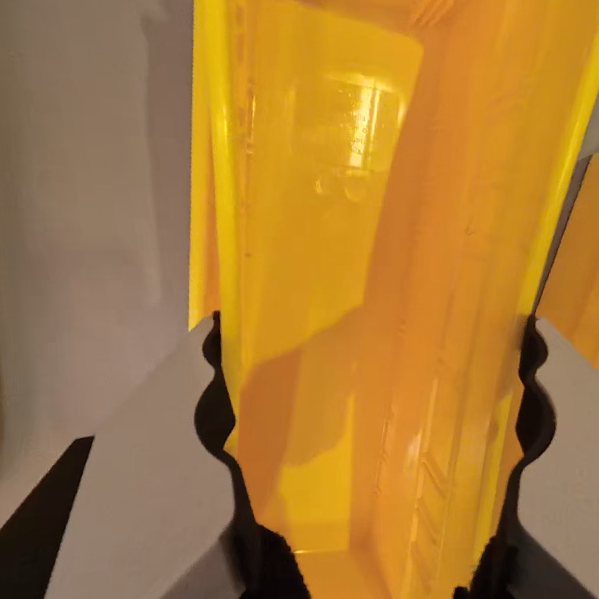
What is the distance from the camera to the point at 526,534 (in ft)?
0.200

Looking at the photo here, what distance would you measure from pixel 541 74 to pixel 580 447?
0.402 feet

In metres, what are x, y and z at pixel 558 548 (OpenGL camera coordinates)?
(0.037, -0.035, -0.058)

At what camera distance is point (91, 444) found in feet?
0.297

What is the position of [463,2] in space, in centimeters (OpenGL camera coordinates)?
(6.5, 11.1, -19.0)

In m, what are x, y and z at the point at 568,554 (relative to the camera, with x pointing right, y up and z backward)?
(0.037, -0.036, -0.057)

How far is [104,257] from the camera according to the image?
27.5 centimetres

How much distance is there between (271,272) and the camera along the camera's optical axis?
0.774 ft

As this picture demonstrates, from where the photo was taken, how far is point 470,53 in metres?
0.191

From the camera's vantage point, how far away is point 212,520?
0.235 feet

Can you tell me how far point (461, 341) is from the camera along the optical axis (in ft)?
0.581

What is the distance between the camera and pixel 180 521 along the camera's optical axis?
72 mm

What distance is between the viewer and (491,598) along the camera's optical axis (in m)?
0.126
